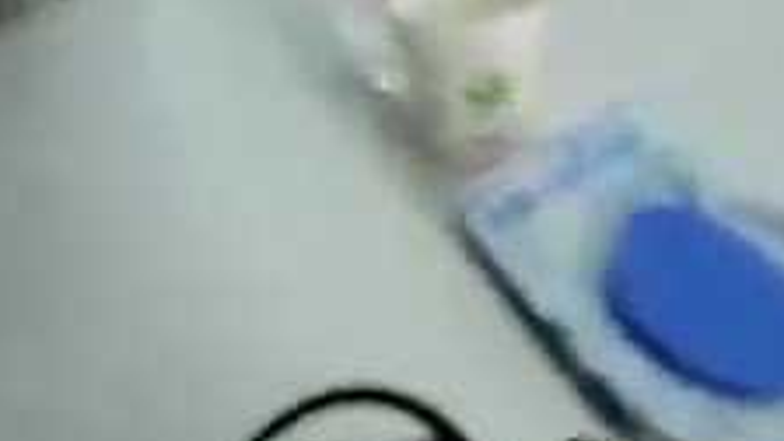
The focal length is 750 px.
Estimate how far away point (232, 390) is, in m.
0.267
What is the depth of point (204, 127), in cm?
38.3
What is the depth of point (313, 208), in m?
0.335
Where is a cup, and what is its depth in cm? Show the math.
Position in the image: (446, 43)
Edges: (400, 47), (536, 66)
Size in the image = √((536 − 400)² + (66 − 47)²) = 137 px
Actual size ≈ 5.9 cm
Depth = focal length × actual size / size in the image = 750 × 5.9 / 137 = 32.3 cm
